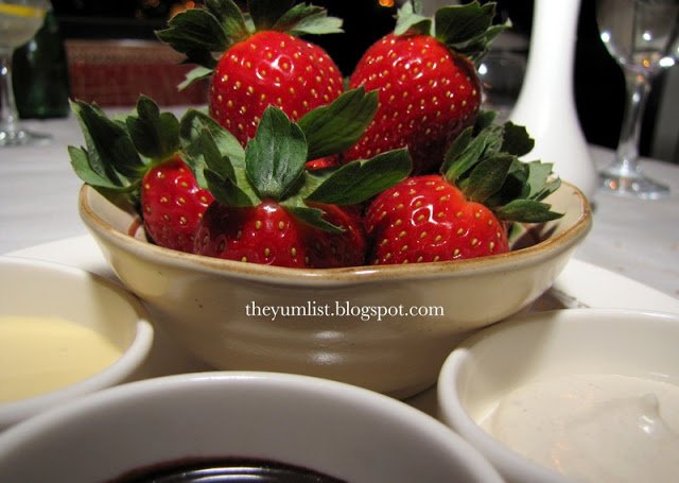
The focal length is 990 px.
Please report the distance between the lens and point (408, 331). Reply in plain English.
The depth is 30.0 centimeters.
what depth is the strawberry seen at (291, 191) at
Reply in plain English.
30.2 centimeters or so.
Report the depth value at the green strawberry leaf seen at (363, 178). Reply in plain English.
It's roughly 29.9 centimeters from the lens.
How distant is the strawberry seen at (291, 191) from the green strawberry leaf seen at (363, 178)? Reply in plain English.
It's about 2.2 centimeters.
